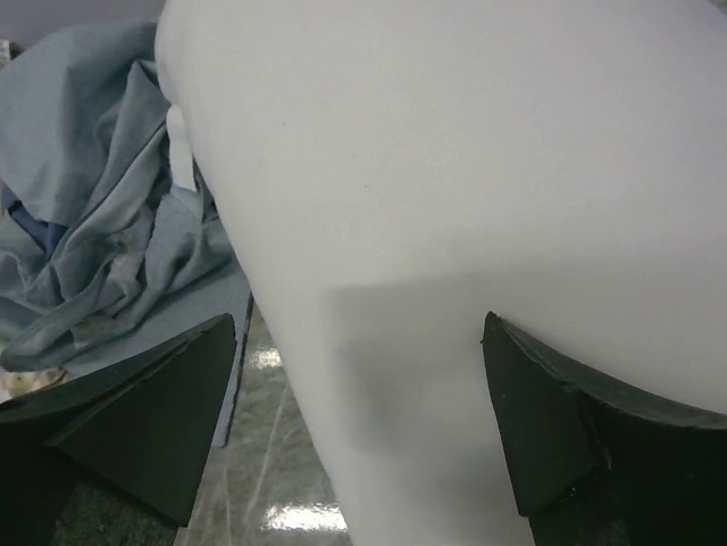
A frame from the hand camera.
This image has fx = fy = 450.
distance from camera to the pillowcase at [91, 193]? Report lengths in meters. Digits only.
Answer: 0.425
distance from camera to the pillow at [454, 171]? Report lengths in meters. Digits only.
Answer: 0.172
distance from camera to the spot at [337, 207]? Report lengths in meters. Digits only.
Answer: 0.186
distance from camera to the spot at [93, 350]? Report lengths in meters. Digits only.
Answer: 0.468
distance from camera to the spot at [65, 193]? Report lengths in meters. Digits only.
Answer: 0.411
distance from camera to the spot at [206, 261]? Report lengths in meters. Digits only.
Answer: 0.413
